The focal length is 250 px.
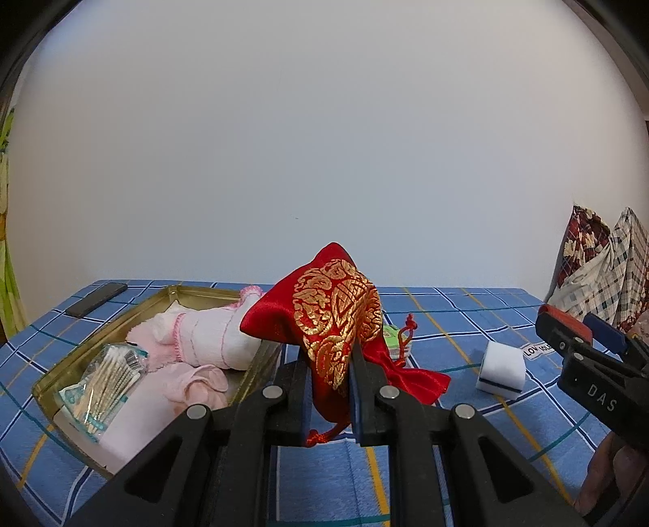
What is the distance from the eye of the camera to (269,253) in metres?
0.46

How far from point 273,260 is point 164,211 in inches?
9.94

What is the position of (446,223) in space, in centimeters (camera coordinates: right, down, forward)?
(24.4, -11.7, 46.6)

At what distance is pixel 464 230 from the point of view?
47.4 centimetres

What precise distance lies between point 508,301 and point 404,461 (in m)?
0.55

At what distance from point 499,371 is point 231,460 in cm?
25.7

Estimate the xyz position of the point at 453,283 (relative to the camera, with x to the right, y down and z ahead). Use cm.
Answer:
(28.3, 0.9, 51.6)

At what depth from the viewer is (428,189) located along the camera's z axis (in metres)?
0.44

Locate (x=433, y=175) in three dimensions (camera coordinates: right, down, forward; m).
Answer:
(0.207, -0.204, 0.430)

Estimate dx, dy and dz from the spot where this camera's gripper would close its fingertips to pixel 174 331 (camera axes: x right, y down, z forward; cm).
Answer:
(-14.5, 1.4, 7.1)

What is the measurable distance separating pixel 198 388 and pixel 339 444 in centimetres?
11.5

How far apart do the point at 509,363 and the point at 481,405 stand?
0.06 meters

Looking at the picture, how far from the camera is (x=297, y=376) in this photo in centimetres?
8.9

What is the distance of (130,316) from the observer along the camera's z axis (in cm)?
24.4

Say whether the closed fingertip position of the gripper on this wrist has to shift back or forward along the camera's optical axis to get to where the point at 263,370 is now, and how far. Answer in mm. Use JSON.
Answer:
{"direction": "forward", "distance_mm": 56}

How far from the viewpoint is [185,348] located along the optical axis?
0.20 meters

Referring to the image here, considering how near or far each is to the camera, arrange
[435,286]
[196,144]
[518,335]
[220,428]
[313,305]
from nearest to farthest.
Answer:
[220,428] < [313,305] < [518,335] < [196,144] < [435,286]

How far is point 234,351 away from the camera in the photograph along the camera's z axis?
178 mm

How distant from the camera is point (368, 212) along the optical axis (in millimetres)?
449

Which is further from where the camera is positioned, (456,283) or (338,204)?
(456,283)

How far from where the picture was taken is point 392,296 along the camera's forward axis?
45.2 cm

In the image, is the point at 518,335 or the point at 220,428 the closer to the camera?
the point at 220,428

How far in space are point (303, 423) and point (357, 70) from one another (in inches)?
20.54

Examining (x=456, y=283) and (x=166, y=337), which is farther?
(x=456, y=283)

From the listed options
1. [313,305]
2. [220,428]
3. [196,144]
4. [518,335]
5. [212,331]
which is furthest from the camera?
[196,144]

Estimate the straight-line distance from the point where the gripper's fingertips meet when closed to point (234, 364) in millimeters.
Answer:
94

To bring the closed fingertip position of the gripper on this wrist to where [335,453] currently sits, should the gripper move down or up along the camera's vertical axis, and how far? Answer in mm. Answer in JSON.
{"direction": "down", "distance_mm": 97}
